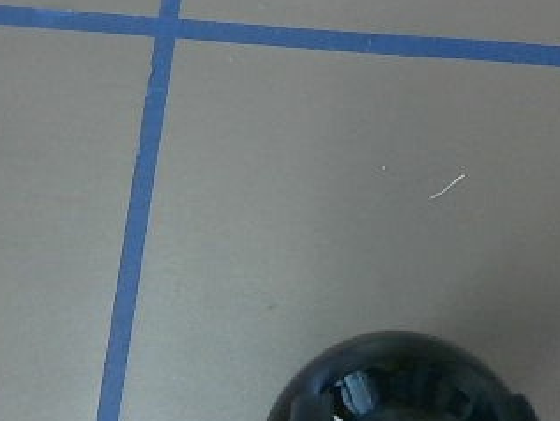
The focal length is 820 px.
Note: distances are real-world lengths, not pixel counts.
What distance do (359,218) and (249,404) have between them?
96 millimetres

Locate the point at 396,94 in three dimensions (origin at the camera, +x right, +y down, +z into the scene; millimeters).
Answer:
(55, -54, 378)

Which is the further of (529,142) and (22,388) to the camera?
(22,388)

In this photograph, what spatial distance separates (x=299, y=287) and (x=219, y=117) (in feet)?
0.290

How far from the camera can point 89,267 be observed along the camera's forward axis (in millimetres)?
392

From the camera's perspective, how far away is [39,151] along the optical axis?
1.317ft

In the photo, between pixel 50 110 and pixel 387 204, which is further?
pixel 50 110

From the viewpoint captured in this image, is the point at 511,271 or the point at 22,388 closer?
the point at 511,271

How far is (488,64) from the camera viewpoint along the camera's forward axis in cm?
37.3

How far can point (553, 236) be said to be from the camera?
1.183 ft

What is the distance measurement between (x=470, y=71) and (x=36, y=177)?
0.696ft

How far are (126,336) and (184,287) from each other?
1.36 inches

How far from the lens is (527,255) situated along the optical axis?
1.187ft

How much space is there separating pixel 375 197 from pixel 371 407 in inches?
8.32

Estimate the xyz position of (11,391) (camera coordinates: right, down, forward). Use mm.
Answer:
(-121, 82, 391)

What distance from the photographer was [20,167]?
1.320 ft

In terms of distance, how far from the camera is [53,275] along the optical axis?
0.394m

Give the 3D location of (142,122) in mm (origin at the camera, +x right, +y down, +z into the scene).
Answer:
(-65, -42, 395)

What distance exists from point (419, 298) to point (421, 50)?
11.5cm

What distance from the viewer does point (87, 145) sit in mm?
398

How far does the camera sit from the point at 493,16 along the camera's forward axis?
0.375 meters
